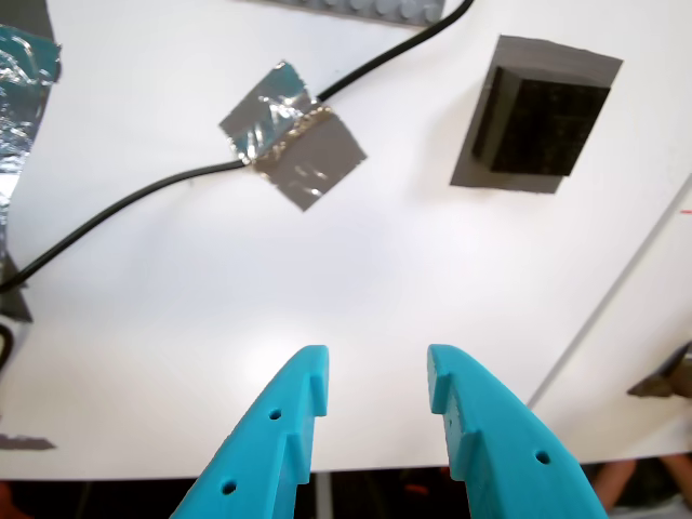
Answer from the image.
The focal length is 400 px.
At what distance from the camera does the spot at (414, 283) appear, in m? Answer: 0.190m
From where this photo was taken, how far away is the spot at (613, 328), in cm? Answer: 22.2cm
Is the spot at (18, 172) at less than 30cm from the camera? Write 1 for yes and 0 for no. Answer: 1
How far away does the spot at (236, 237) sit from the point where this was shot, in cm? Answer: 16.6cm
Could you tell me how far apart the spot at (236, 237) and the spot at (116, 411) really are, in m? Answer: 0.132m
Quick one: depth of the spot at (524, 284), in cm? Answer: 19.6cm
